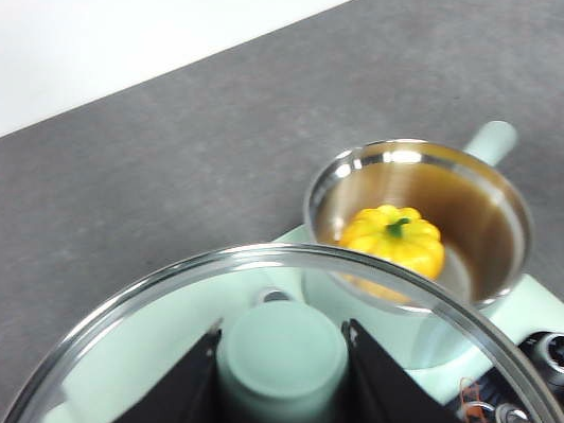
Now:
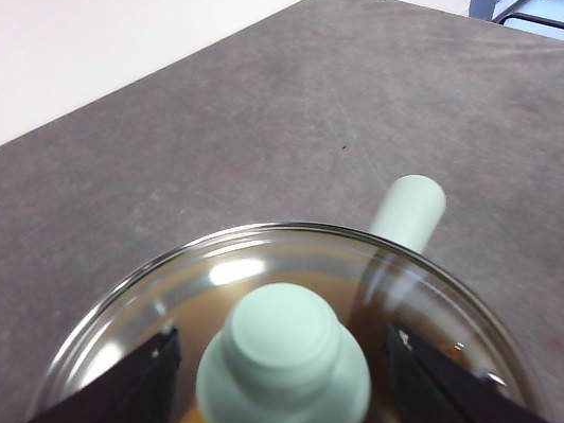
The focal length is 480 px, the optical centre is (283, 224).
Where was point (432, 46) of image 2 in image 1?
[549, 24]
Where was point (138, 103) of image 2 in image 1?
[303, 38]
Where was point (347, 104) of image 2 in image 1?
[465, 63]
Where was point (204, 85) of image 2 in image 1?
[353, 30]
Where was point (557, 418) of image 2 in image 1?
[557, 290]
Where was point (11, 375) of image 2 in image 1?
[227, 202]
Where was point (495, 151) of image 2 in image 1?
out of view
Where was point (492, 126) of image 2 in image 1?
out of view
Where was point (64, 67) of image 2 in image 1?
[257, 3]
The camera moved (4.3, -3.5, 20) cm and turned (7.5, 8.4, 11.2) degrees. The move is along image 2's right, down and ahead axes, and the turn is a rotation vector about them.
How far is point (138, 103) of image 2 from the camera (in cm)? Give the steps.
Match in image 1: (303, 38)
Lens distortion: small
With the camera's turn undone = (303, 38) rotated by (-7.5, -8.4, -11.2) degrees = (204, 112)
Shift in x = 204 - 138 = 66 px
Pixels from centre = 204 - 283 = -79 px
Depth = (focal length * move right - pixels from centre * move ahead) / shift = (480 * 4.3 - (-79) * 20) / 66 = (2064 - (-1580)) / 66 = 3644 / 66 = 55.2 cm
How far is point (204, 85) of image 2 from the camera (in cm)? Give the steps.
Match in image 1: (353, 30)
Lens distortion: small
With the camera's turn undone = (353, 30) rotated by (-7.5, -8.4, -11.2) degrees = (250, 98)
Shift in x = 250 - 204 = 46 px
Pixels from centre = 250 - 283 = -33 px
Depth = (focal length * move right - pixels from centre * move ahead) / shift = (480 * 4.3 - (-33) * 20) / 46 = (2064 - (-660)) / 46 = 2724 / 46 = 59.2 cm
